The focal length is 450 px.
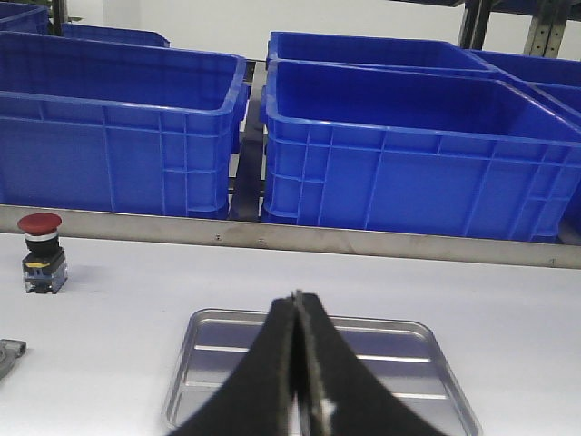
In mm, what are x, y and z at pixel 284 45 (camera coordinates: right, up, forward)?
(-8, 388, 1076)

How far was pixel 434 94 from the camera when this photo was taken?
824mm

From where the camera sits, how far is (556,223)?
2.024 ft

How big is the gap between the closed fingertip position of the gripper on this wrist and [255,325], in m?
0.341

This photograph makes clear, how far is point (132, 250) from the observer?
1.858 ft

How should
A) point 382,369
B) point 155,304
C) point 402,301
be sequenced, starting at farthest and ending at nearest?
point 402,301
point 155,304
point 382,369

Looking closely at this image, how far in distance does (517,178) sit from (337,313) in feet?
0.981

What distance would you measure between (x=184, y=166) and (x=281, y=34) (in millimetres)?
639

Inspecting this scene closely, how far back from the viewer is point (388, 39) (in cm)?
108.8

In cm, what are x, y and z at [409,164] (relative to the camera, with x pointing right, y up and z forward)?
(15.3, 5.4, 56.2)

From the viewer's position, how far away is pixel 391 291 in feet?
1.748

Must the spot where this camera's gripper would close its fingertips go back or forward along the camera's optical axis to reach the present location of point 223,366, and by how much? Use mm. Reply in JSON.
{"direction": "forward", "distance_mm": 272}

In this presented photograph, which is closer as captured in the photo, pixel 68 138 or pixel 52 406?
pixel 52 406

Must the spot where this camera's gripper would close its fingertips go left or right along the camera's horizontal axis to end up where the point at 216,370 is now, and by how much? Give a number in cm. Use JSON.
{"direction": "left", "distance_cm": 6.4}

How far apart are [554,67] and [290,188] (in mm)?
863

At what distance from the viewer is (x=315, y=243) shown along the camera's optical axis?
608 millimetres

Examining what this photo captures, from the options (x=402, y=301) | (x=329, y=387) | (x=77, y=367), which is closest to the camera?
(x=329, y=387)

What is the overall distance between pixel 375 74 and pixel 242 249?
1.389 feet

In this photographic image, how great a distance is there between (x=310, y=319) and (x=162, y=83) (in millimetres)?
781

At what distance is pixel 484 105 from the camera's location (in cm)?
82.3

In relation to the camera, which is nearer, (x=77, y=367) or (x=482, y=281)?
(x=77, y=367)

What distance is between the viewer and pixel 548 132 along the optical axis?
0.655 meters

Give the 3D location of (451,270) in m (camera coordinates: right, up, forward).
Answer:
(0.218, -0.083, 0.597)

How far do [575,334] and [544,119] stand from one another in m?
0.333

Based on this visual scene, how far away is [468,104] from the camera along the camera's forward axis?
83.3cm

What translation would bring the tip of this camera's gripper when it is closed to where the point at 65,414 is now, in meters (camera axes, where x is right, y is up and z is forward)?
(-0.166, -0.120, 0.214)

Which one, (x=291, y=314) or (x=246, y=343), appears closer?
(x=291, y=314)
